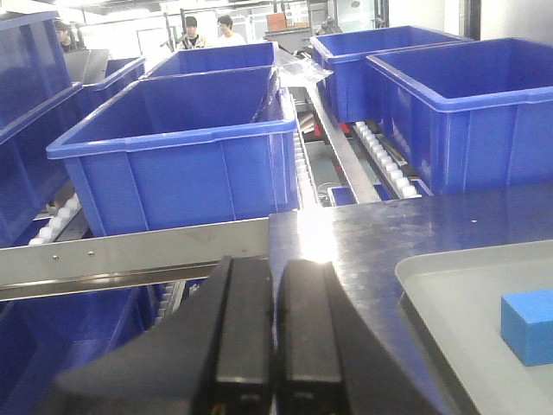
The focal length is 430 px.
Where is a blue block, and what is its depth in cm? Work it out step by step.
Pixel: (527, 311)
Edge pixels: (527, 292), (527, 365)
Apparent size = 365 - 292 = 73 px
Actual size: about 5.0 cm
Distance = focal length * actual size / apparent size = 430 * 5.0 / 73 = 29.5 cm
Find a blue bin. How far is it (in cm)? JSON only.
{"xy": [348, 90], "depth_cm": 101.7}
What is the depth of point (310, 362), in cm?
7.7
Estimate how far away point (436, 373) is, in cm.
30.5
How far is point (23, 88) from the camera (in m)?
0.826
